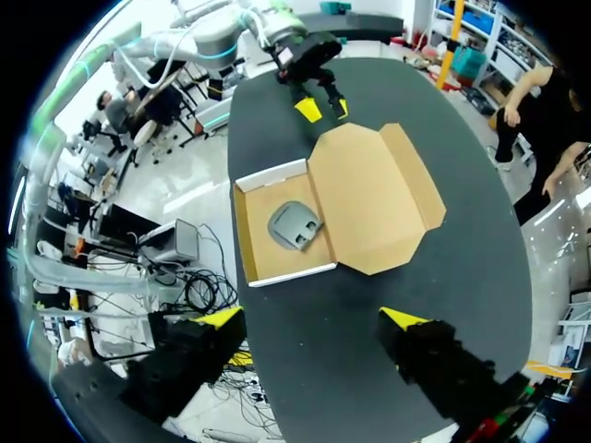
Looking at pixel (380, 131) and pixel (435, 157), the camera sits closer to pixel (380, 131).
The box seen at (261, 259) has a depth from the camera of 342 millimetres.
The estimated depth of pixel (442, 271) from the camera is 292 millimetres.
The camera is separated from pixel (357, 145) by 299 millimetres.
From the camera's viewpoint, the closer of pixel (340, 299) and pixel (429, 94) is pixel (340, 299).
